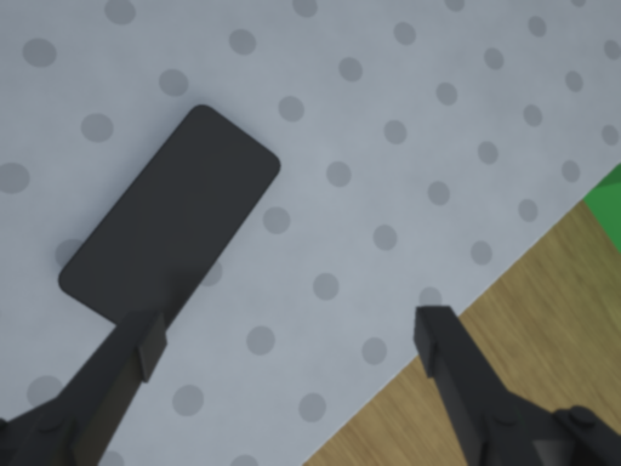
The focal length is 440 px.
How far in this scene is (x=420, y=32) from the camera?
0.355 metres

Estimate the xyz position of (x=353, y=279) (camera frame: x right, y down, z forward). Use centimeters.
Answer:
(3.1, 3.4, 31.8)

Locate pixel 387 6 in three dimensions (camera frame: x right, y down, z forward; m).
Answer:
(0.062, -0.181, 0.350)

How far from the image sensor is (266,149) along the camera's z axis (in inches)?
11.94

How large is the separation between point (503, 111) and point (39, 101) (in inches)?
13.68

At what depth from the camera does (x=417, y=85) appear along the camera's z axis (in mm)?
349

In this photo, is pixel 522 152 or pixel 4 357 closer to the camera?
pixel 4 357

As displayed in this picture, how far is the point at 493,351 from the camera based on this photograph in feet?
3.958

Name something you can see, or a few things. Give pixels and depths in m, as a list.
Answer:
- phone [171,220]: 0.282 m

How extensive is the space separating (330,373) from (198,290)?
10.8 cm

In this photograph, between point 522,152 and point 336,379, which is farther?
point 522,152

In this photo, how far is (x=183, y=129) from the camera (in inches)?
11.43

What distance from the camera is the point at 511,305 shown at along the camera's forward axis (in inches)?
48.69

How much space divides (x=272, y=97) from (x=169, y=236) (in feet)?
0.406

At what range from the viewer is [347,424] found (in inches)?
42.58

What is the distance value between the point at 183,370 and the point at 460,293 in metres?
0.210

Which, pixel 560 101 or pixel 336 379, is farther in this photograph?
pixel 560 101

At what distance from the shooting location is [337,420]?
30.4cm
